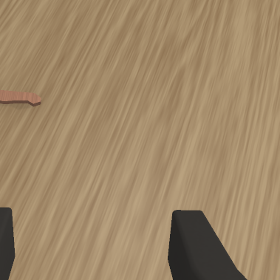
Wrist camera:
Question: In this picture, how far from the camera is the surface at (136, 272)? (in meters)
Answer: 0.154m

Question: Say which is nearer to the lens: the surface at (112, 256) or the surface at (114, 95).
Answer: The surface at (112, 256)

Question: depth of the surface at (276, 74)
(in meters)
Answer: 0.212m

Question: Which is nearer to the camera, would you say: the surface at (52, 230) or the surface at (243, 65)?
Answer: The surface at (52, 230)

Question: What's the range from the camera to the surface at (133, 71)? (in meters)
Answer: 0.197m

